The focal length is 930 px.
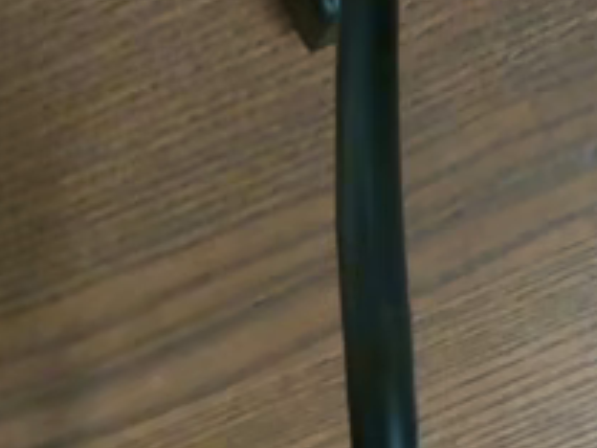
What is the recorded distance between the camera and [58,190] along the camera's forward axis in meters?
0.19

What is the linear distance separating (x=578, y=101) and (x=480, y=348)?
52 mm

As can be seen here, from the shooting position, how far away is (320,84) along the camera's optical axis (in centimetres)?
18.5

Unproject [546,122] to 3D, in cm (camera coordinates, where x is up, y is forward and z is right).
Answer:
(2.0, 18.0, 4.9)

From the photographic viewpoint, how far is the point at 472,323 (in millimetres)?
184

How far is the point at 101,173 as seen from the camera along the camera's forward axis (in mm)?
191

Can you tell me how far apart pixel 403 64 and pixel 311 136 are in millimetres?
22

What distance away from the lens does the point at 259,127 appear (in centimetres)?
18.7

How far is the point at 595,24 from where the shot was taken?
17.8cm

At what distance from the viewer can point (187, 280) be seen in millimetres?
190

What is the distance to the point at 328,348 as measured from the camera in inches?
7.39

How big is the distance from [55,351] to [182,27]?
0.228 feet

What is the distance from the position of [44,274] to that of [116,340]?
19 millimetres

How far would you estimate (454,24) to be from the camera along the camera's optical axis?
0.18 metres

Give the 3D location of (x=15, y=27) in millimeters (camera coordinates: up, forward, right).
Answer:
(37, 191, -53)

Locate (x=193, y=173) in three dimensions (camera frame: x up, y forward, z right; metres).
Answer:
(0.009, 0.189, -0.020)
